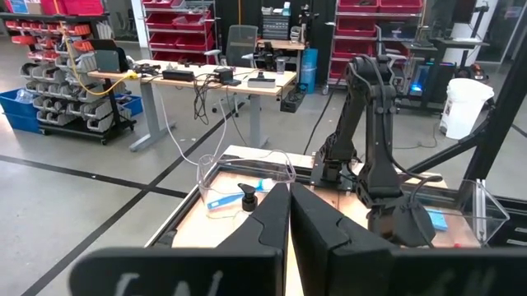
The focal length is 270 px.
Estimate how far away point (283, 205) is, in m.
0.082
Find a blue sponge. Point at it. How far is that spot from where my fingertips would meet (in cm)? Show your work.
Where the fingertips would meet: at (290, 196), depth ≈ 11.0 cm
Blue sponge: at (440, 216), depth ≈ 70.3 cm
Forward = object depth - fingertip depth = 70.3 - 11.0 = 59.3 cm
Right of the fingertips ≈ 45.4 cm
Down from the fingertips ≈ 15.8 cm
Total distance = sqrt(forward^2 + right^2 + down^2) = sqrt(59.3^2 + 45.4^2 + 15.8^2) = 76.3 cm
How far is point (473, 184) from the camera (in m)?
0.686
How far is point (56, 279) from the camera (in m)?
1.458
